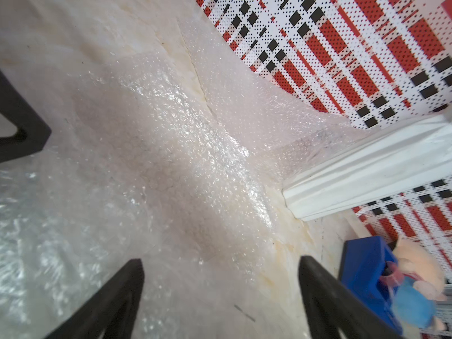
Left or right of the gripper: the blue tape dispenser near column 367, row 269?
I'd say right.

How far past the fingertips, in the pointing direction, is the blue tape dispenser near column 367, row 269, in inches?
The blue tape dispenser near column 367, row 269: 6.1 inches.

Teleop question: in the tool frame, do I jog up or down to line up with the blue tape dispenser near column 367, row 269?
Go down.

